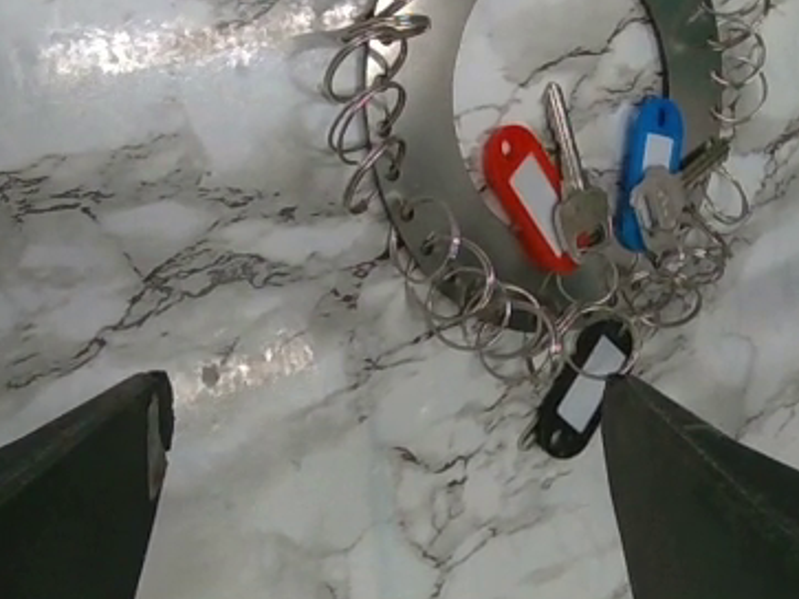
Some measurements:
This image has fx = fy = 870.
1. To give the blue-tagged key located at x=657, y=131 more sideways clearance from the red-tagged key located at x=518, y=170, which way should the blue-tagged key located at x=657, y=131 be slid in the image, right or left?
Right
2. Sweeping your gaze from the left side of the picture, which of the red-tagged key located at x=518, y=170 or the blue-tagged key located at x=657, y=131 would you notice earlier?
The red-tagged key
